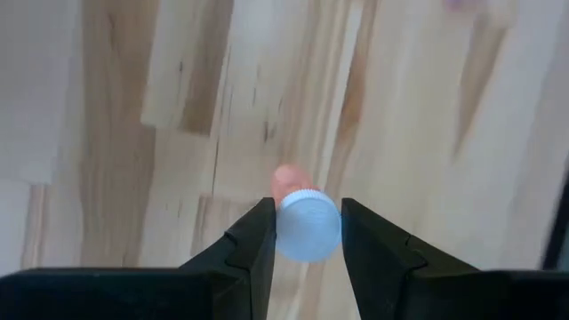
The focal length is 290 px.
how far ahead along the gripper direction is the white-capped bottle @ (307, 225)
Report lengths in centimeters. 1.2 centimeters from the fingertips.
